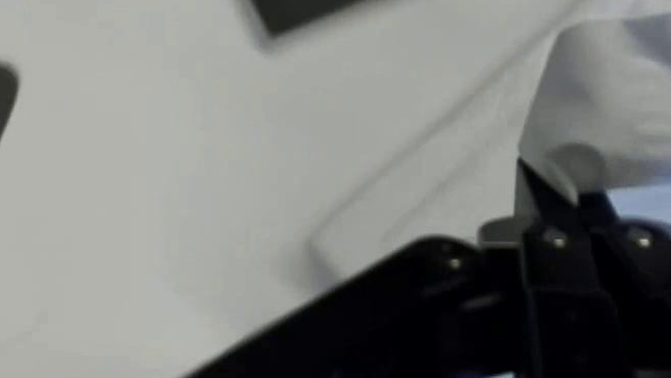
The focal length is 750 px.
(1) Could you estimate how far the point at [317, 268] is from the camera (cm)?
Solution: Approximately 35.1 centimeters.
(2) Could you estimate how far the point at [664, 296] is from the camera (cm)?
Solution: Approximately 10.2 centimeters.
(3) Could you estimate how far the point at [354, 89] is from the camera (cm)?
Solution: Approximately 36.4 centimeters.
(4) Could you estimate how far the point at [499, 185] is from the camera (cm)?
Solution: Approximately 37.2 centimeters.
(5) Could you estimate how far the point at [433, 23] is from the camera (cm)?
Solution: Approximately 37.7 centimeters.
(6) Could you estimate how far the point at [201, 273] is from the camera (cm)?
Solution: Approximately 33.9 centimeters.
